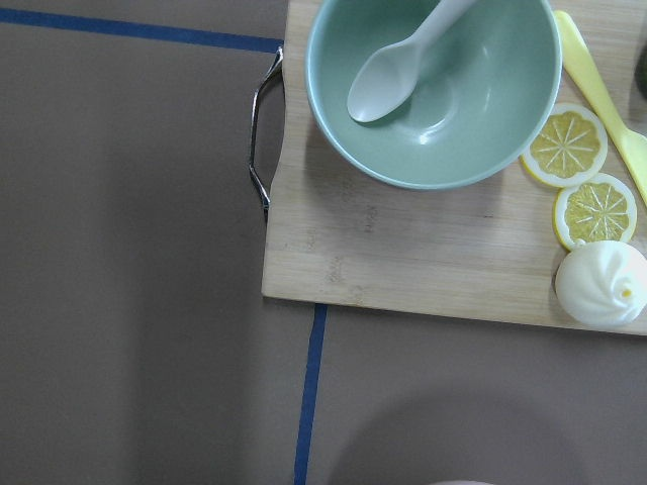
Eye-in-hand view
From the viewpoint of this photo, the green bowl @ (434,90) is 12.1 inches away.
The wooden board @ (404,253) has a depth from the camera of 13.1 inches.
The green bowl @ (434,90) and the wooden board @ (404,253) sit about 4.4 inches from each other.
